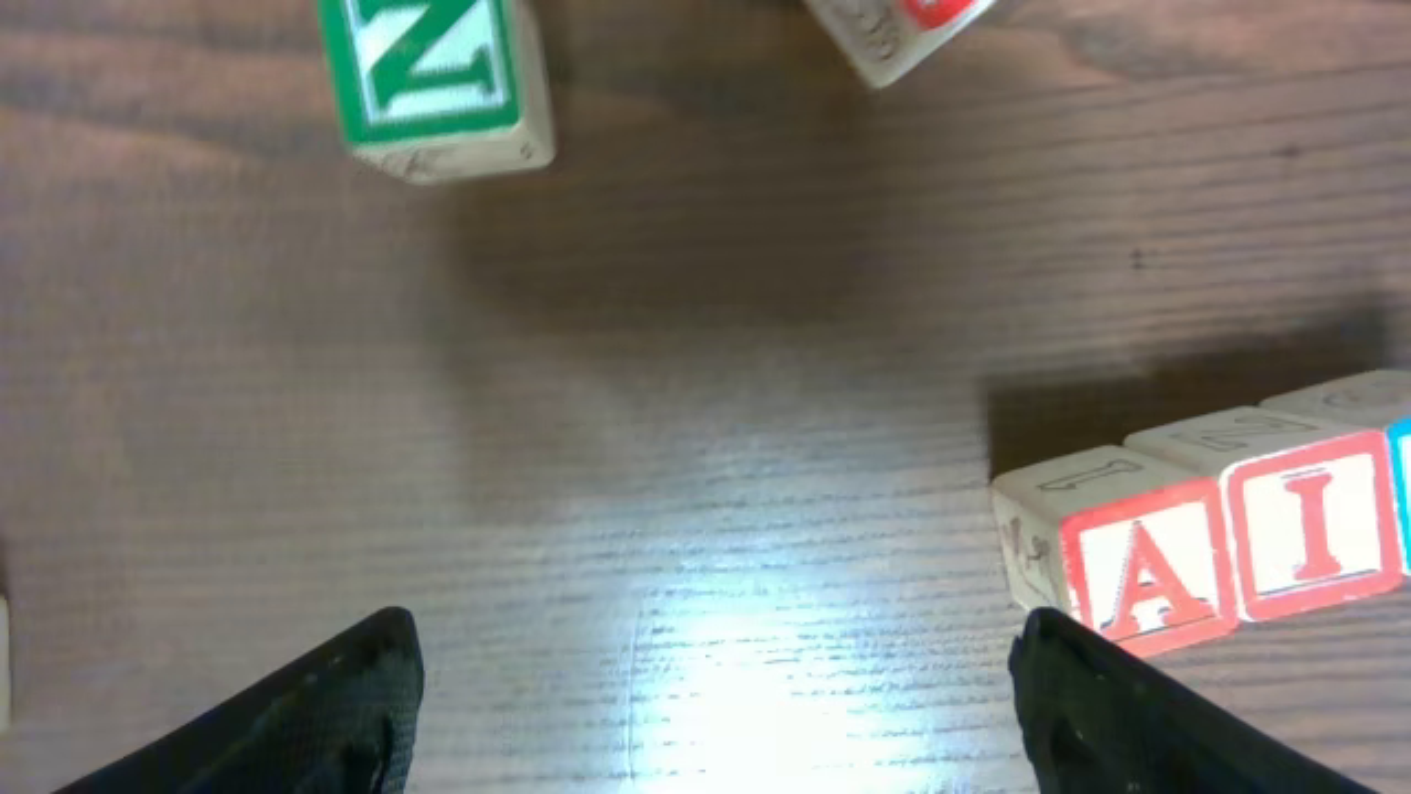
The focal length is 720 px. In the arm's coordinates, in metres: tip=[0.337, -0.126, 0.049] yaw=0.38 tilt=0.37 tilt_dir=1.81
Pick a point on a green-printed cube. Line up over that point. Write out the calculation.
Green-printed cube: at (433, 58)
Going straight down, the gripper lands at: (691, 531)
Gap right in the picture ≈ -0.043 m
Gap up in the picture ≈ 0.085 m
Picture right, in the arm's axes = (cos(yaw), sin(yaw)) = (cos(0.38), sin(0.38)) = (0.929, 0.371)
Picture up, in the arm's axes = (-sin(yaw), cos(yaw)) = (-0.371, 0.929)
Move = gap right · picture right + gap up · picture up = -0.043 · (0.929, 0.371) + 0.085 · (-0.371, 0.929) = (-0.071, 0.063) m
Goal = tip + move = (0.337, -0.126) + (-0.071, 0.063) = (0.266, -0.063) m
Length of the move = √((-0.071)² + 0.063²) = 0.095 m
Lined up already (within 0.02 m)? 0.095 ≥ 0.02, so no
